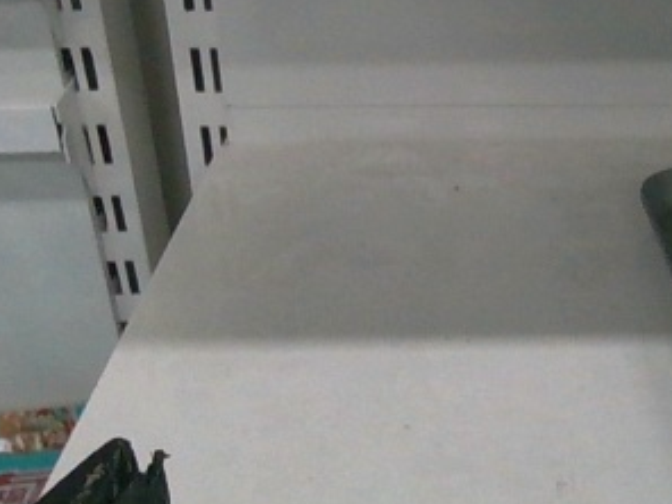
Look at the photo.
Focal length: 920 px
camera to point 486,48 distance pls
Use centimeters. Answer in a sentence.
Seen from the camera, point 486,48 lies at a depth of 53.2 centimeters.
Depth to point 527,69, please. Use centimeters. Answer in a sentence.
From the viewpoint of this photo, point 527,69 is 53.4 centimeters away.
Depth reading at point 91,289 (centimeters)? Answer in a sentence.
The range from the camera to point 91,289 is 64.0 centimeters.
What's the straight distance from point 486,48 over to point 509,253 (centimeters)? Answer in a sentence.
A straight line from point 486,48 to point 509,253 would be 15.2 centimeters long.
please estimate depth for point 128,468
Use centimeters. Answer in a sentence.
From the lens, point 128,468 is about 9.7 centimeters away.
